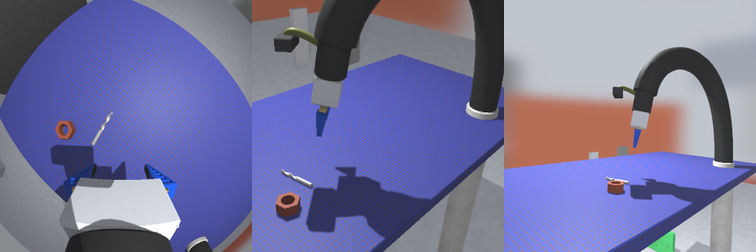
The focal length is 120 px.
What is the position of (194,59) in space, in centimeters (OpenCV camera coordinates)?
(18.0, -17.3, 25.1)

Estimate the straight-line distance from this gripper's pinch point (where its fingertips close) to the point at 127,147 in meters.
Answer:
0.101

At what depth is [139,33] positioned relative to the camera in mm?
249

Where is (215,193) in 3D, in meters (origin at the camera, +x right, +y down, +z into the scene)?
(0.274, 0.201, 0.258)

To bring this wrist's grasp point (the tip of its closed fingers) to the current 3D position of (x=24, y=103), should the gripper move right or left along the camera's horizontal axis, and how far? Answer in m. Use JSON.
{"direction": "left", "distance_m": 0.277}

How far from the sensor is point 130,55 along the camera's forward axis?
25.1 centimetres

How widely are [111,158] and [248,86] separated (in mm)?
2321

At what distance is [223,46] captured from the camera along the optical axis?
116.0 centimetres

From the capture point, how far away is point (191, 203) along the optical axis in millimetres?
258

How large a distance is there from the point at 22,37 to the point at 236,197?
1.032m

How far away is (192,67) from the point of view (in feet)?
0.824

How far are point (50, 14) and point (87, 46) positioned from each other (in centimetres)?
34.8

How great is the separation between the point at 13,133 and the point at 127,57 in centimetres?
39.0

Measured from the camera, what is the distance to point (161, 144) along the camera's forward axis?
25.5cm

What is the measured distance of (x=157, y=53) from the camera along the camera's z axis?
0.251 m

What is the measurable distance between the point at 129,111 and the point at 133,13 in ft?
0.981

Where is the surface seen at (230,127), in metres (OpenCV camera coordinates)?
(0.296, 0.003, 0.254)

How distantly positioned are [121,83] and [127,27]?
0.555 ft

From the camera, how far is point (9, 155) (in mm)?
1197

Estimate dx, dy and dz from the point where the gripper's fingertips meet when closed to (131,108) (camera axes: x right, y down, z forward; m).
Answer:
(0.019, -0.092, 0.098)

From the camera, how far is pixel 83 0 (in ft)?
1.086
